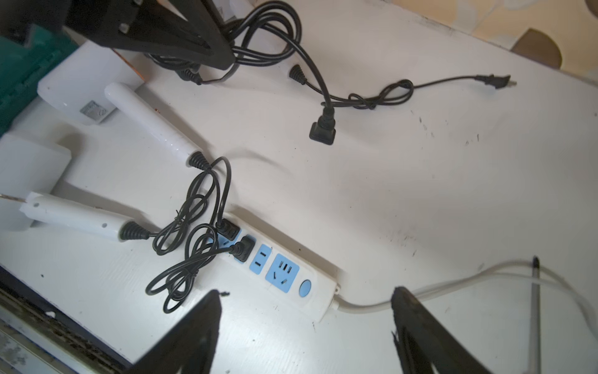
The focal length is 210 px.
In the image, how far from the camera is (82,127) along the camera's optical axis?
1.133ft

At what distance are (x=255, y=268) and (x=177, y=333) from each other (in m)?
0.207

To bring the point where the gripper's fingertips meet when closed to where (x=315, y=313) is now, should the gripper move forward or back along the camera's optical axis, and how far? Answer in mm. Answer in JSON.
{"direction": "forward", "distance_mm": 161}

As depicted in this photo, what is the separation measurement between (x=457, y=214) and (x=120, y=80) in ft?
1.784

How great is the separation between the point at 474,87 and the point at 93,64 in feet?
2.018

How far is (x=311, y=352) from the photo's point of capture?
0.270 m

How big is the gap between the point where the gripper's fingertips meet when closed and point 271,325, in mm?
224

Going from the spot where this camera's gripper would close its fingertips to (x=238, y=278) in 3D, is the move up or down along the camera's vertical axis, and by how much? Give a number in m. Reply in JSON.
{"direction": "down", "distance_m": 0.072}

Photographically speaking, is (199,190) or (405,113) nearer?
(199,190)

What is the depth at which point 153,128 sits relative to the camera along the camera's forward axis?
30.9 centimetres

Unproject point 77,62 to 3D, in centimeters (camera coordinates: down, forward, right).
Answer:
(-15.7, 29.1, -31.4)

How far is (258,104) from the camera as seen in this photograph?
36.1 cm

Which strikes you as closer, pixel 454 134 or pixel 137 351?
pixel 137 351

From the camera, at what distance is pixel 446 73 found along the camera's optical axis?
386 millimetres

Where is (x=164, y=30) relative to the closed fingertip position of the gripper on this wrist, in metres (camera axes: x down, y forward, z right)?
(-0.156, 0.059, -0.103)

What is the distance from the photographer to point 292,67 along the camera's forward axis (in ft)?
1.209

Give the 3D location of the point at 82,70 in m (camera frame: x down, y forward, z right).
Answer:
(-0.148, 0.292, -0.308)

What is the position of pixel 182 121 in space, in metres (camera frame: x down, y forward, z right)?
(-0.098, 0.351, -0.201)

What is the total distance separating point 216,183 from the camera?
1.047 ft

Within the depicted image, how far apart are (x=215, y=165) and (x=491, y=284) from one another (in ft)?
1.432

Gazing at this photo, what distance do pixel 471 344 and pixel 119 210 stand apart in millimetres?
522

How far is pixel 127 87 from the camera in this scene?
12.61 inches

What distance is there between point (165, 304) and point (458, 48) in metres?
0.632

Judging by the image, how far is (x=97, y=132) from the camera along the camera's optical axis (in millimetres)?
344
